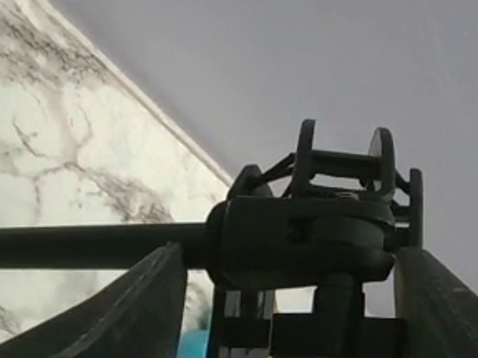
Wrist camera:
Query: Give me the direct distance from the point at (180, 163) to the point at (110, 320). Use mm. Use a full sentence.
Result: The direct distance between the point at (180, 163) and the point at (110, 320) works out to 474 mm.
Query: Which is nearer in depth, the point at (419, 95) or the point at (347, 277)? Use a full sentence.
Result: Between the point at (419, 95) and the point at (347, 277), the one that comes first in depth is the point at (347, 277).
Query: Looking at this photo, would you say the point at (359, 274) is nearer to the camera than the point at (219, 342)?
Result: yes
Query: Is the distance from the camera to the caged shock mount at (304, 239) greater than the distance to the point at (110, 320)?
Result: yes
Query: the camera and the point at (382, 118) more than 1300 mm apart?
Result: no
